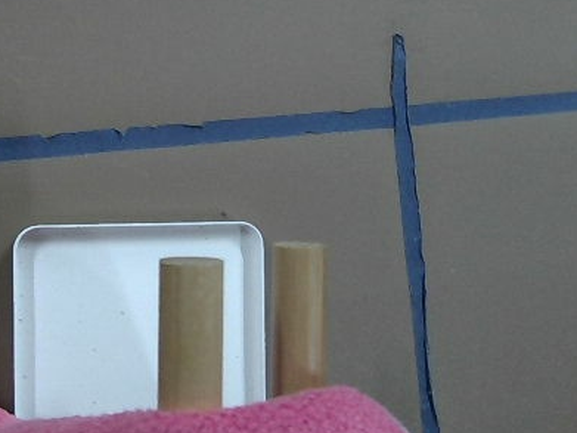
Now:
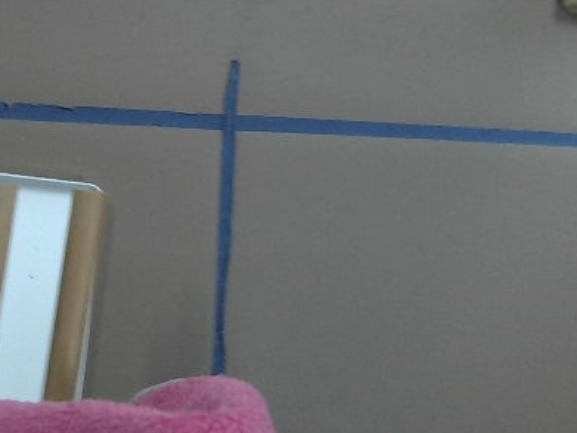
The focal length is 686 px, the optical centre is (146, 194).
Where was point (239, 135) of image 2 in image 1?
[415, 131]
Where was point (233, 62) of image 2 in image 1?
[396, 38]
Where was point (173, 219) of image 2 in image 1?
[348, 252]
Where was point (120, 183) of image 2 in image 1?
[275, 215]
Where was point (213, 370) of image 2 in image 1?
out of view
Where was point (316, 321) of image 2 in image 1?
[544, 359]
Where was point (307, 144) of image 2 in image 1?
[501, 130]
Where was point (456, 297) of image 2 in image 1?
out of view
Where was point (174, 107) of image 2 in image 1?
[330, 105]
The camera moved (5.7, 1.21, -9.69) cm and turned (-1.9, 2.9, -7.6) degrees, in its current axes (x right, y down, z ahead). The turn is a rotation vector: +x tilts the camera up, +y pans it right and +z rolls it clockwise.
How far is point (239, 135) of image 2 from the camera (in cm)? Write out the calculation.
In image 1: (415, 131)
Lens distortion: small
Without the rotation = (415, 131) rotated by (1.9, -2.9, 7.6) degrees = (384, 143)
Parallax in x = 384 - 239 = 145 px
Pixels from centre = 384 - 146 = 238 px
Depth = (focal length × move right - pixels from centre × move ahead) / parallax = (686 × 5.7 - 238 × (-9.69)) / 145 = (3910.2 - (-2306.22)) / 145 = 6216.42 / 145 = 42.9 cm
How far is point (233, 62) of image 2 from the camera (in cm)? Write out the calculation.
In image 1: (396, 38)
Lens distortion: small
Without the rotation = (396, 38) rotated by (1.9, -2.9, 7.6) degrees = (379, 49)
Parallax in x = 379 - 233 = 146 px
Pixels from centre = 379 - 146 = 233 px
Depth = (focal length × move right - pixels from centre × move ahead) / parallax = (686 × 5.7 - 233 × (-9.69)) / 146 = (3910.2 - (-2257.77)) / 146 = 6167.97 / 146 = 42.2 cm
